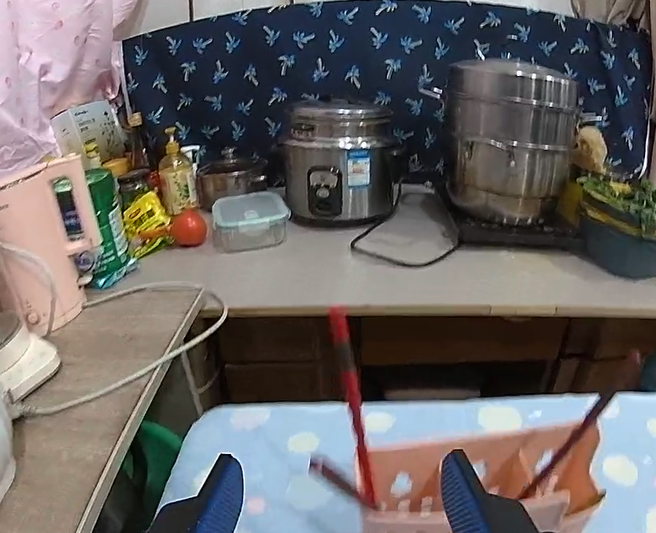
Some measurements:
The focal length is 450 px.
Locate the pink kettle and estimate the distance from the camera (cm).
(42, 236), 56.0cm
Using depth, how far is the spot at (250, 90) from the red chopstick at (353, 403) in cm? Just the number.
104.4
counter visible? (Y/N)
Y
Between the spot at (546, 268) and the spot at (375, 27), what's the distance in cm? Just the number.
71.2
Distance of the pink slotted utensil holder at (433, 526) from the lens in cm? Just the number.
22.6
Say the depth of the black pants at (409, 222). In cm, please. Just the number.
black pants not found
